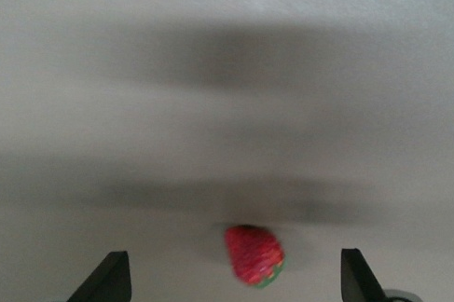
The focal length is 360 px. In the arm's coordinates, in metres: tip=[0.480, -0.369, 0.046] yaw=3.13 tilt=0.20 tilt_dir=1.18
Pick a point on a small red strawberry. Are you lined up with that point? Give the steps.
Small red strawberry: at (256, 256)
Where the gripper would land: (249, 204)
Error right in the image: about 0.005 m
Error up in the image: about -0.026 m
Image right, in the arm's axes = (cos(yaw), sin(yaw)) = (cos(3.13), sin(3.13)) = (-1.000, 0.012)
Image up, in the arm's axes = (-sin(yaw), cos(yaw)) = (-0.012, -1.000)
Move = error right * image right + error up * image up = 0.005 * (-1.000, 0.012) + (-0.026) * (-0.012, -1.000) = (-0.005, 0.026) m
Goal = tip + move = (0.480, -0.369) + (-0.005, 0.026) = (0.475, -0.343) m
Distance to move = sqrt((-0.005)^2 + 0.026^2) = 0.026 m
Lined up (within 0.02 m)? 0.026 >= 0.02, so no
